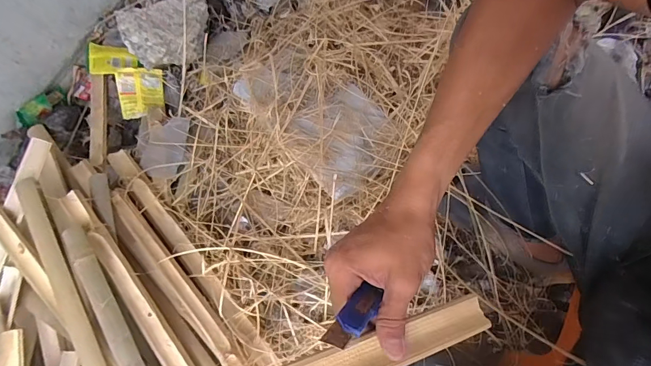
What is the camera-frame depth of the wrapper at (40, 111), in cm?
90.6
